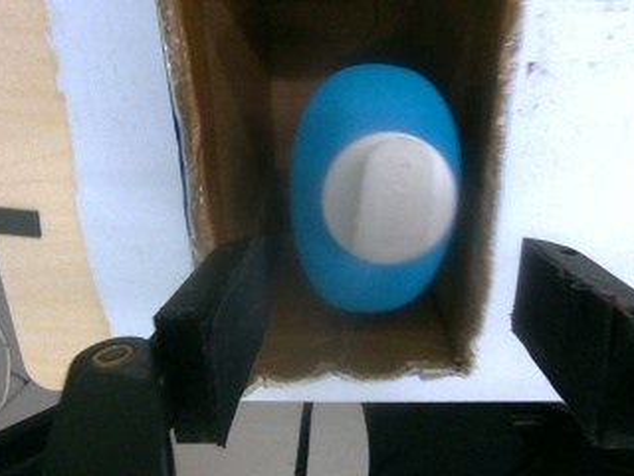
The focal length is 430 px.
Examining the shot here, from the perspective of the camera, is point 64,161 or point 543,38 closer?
point 543,38

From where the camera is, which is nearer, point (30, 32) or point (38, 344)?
point (30, 32)

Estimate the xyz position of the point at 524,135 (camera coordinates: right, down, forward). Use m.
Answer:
(0.145, -0.072, 0.291)

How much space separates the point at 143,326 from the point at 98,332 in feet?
0.157

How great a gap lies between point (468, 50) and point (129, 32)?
0.829ft

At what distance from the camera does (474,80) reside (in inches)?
5.80

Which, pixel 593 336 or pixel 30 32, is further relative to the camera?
pixel 30 32

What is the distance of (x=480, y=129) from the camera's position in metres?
0.140

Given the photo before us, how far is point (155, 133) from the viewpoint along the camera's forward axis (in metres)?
0.332

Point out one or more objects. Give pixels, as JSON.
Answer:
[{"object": "white cap", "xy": [387, 199]}]

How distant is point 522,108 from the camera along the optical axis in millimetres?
285

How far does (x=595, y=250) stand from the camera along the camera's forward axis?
1.039ft

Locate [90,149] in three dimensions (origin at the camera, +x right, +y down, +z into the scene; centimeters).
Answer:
(-17.4, -6.8, 34.4)

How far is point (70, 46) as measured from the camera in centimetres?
31.8

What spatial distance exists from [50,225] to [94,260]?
0.150 feet

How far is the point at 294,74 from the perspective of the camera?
295mm

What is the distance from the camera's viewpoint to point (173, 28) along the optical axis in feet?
0.437

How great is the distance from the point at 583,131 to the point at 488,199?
0.210 metres
